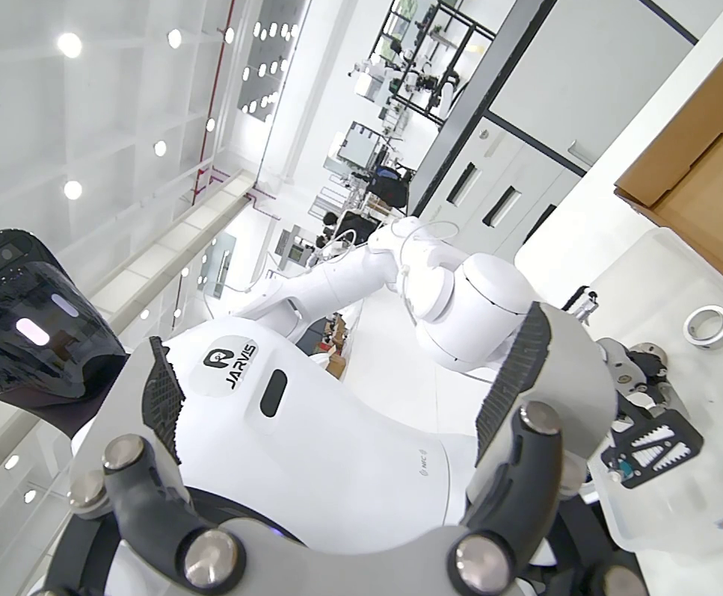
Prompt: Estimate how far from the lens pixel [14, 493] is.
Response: 3549mm from the camera.

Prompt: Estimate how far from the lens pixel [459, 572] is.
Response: 51mm from the camera.

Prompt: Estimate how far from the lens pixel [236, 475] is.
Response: 343mm from the camera.

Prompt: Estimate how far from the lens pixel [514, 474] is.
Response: 65mm from the camera.

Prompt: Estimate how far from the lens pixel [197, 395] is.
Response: 378mm from the camera.

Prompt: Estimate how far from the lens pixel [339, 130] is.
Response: 5456mm from the camera.

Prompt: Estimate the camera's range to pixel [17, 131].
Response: Somewhere near 3173mm.

